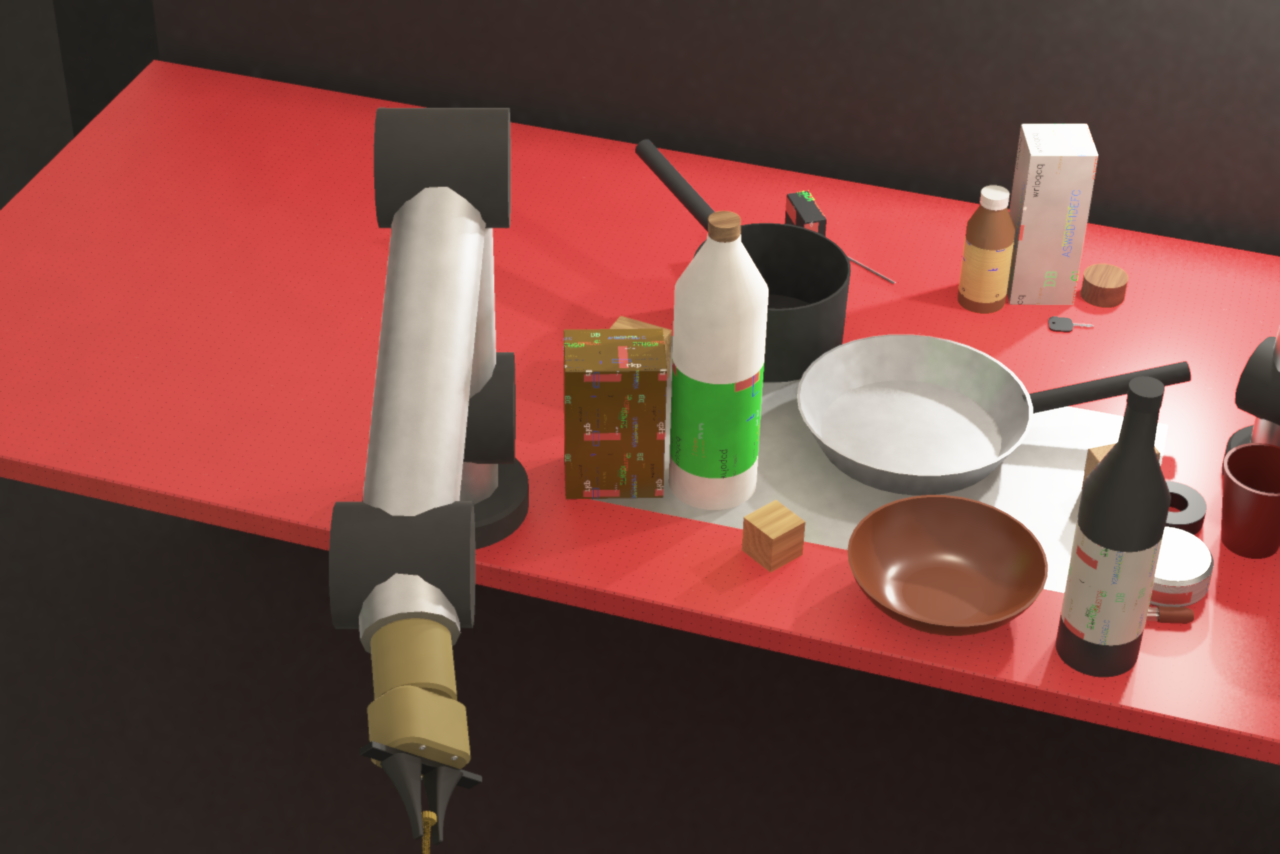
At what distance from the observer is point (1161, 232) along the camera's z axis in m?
2.682

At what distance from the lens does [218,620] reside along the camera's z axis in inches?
128.68

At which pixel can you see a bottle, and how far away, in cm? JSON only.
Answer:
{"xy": [717, 371], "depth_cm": 212.9}

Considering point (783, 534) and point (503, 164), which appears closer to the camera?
point (503, 164)

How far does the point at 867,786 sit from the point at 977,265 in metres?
0.864

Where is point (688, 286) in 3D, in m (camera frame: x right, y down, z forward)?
(0.045, -0.131, 2.102)

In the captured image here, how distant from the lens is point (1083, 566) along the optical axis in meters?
1.993

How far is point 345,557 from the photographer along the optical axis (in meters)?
1.847

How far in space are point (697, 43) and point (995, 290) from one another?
0.504 m

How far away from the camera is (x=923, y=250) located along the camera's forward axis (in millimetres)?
2612

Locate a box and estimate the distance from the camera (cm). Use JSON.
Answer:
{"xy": [1050, 212], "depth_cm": 245.2}

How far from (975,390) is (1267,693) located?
48.6 cm

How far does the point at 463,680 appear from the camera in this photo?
3.179m

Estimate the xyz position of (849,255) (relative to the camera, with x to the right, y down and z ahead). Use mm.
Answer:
(241, -198, 2601)

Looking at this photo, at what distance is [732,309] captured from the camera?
209.0cm

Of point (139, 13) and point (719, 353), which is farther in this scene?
point (139, 13)

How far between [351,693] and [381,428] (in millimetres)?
1322

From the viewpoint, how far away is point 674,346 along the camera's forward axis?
2152mm

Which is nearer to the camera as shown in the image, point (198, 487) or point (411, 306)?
point (411, 306)
